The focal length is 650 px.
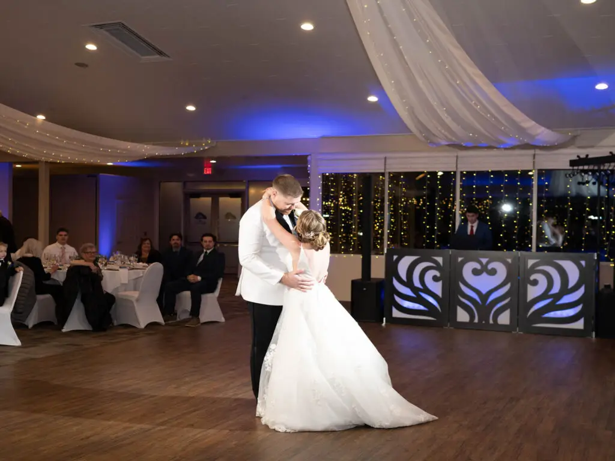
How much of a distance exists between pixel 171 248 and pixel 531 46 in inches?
204

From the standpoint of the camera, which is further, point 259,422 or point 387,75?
point 387,75

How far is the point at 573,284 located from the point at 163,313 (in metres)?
5.27

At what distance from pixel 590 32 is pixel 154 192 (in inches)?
488

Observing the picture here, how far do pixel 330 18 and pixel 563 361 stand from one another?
418 cm

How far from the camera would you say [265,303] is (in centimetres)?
417

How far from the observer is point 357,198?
38.2 ft

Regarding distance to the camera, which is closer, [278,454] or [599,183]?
[278,454]

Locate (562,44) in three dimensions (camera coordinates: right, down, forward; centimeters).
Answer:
(269, -196, 686)

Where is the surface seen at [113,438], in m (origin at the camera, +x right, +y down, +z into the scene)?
(-1.14, 1.22, 3.81)

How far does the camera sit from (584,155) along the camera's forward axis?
9.88 meters

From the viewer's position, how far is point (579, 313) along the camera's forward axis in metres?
8.02

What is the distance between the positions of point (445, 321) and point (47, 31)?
6046 mm

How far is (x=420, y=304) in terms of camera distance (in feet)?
28.6

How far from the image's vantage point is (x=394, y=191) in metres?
11.3

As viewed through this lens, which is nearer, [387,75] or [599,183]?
[387,75]

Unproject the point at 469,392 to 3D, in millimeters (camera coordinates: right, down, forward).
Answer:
(1265, 1265, 5062)

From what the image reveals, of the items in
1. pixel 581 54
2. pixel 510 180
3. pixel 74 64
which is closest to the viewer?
pixel 581 54

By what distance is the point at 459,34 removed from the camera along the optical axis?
666 centimetres

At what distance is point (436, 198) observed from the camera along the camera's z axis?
1107 centimetres

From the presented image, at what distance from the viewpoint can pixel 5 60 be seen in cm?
848

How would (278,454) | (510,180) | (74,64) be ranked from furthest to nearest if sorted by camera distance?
(510,180), (74,64), (278,454)

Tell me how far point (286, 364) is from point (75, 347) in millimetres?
3600
